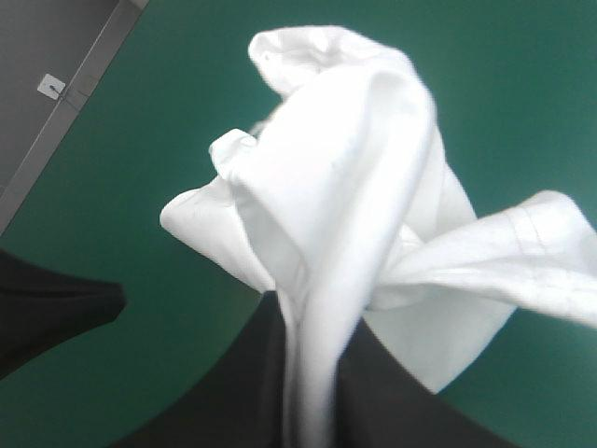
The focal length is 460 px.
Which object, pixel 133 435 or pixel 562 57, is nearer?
pixel 133 435

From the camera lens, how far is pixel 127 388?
45.2cm

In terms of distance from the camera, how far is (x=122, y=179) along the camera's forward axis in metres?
0.571

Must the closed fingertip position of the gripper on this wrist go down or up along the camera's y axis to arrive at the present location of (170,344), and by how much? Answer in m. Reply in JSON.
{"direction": "down", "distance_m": 0.104}

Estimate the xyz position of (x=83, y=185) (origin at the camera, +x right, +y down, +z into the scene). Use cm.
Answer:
(-27.9, -2.2, 60.6)

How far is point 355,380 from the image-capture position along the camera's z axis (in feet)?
0.256

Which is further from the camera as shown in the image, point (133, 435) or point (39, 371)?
point (39, 371)

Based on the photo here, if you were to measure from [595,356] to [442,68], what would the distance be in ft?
0.794

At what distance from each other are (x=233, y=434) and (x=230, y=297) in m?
0.373

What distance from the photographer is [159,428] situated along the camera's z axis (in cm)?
6.3

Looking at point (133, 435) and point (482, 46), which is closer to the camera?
point (133, 435)

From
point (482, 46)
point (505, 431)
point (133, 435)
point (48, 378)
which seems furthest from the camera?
point (48, 378)

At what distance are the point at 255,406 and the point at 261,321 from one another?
0.030 metres

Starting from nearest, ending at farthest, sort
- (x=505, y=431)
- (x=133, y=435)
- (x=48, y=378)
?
(x=133, y=435) < (x=505, y=431) < (x=48, y=378)

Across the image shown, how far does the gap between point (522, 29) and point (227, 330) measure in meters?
0.352

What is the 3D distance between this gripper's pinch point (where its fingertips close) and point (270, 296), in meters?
0.014

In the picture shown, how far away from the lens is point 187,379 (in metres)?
0.419

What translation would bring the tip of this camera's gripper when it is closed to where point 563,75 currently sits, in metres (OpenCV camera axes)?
(0.192, -0.124, 0.215)

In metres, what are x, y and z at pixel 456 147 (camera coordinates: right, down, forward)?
(0.125, -0.043, 0.362)

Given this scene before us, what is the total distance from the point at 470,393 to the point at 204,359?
0.229 m

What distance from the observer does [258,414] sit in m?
0.067

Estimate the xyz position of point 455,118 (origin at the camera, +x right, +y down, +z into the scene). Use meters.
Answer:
(0.127, -0.068, 0.371)

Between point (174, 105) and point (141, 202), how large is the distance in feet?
0.413

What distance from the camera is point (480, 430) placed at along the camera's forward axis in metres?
0.062

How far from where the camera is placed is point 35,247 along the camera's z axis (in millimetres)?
610

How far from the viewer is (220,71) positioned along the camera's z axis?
54.8cm

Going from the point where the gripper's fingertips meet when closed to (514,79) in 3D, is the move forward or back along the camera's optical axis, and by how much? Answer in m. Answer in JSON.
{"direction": "forward", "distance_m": 0.234}
